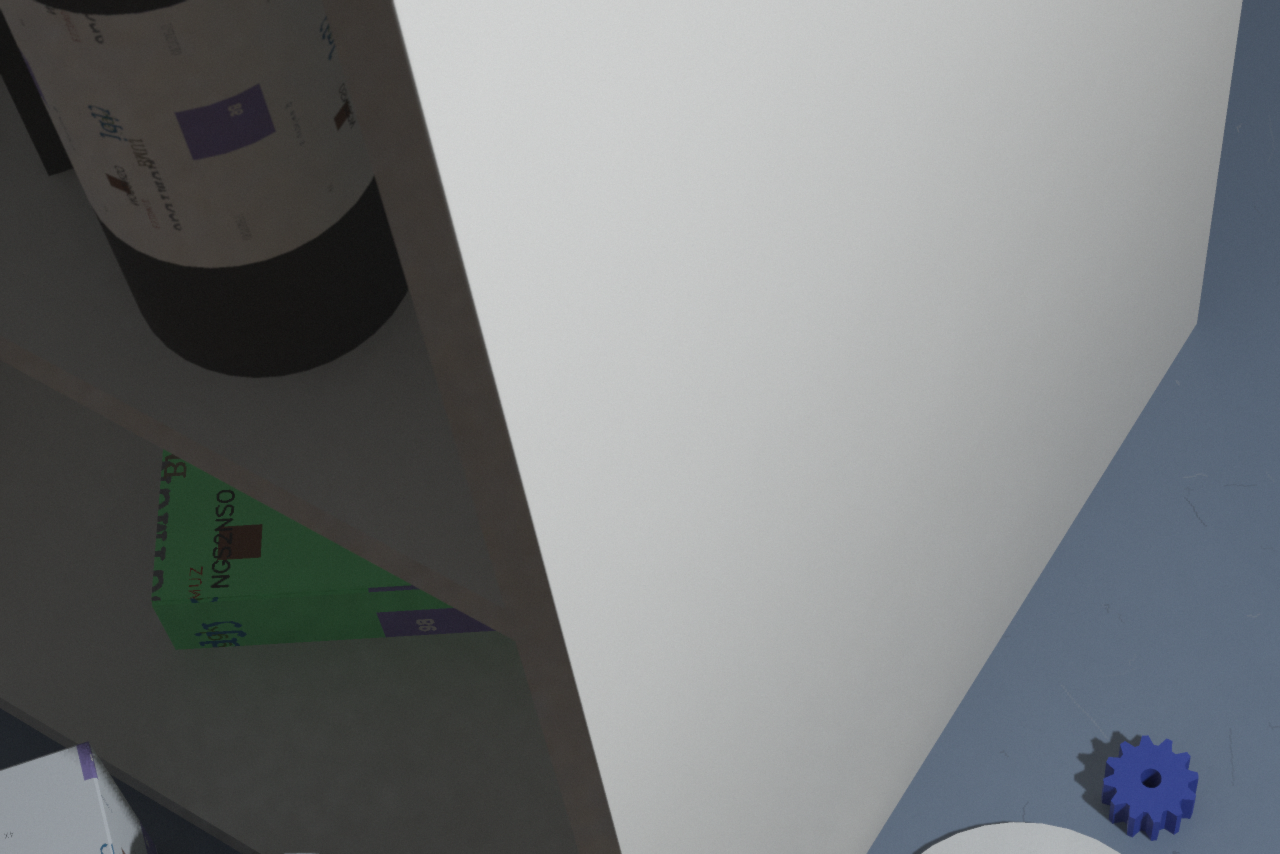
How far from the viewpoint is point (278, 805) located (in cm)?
83.9

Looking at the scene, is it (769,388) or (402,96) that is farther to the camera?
(769,388)

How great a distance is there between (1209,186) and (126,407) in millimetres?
391

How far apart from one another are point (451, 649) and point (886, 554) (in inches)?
8.05

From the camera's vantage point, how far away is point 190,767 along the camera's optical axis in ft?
2.78

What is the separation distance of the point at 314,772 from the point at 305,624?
0.149ft

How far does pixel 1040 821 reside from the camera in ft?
2.72

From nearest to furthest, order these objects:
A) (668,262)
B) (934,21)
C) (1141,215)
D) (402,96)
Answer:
(402,96) → (668,262) → (934,21) → (1141,215)

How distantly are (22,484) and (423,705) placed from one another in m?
0.16

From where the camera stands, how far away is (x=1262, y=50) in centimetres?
96.2

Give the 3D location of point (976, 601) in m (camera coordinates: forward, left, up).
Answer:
(0.808, -0.097, -0.050)

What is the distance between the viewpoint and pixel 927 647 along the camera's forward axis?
30.72 inches

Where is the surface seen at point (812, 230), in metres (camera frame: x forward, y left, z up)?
(0.543, -0.033, 0.038)

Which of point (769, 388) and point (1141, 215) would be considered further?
point (1141, 215)

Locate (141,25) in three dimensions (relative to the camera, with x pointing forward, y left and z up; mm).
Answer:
(465, 83, 67)

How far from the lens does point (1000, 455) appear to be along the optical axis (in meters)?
0.76

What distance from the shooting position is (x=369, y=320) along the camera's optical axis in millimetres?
559

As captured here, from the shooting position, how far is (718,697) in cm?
62.6

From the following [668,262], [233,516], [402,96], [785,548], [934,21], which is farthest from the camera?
[233,516]

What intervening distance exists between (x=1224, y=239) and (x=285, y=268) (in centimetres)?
47.3

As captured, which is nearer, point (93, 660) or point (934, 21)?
point (934, 21)

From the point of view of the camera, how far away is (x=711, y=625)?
598mm
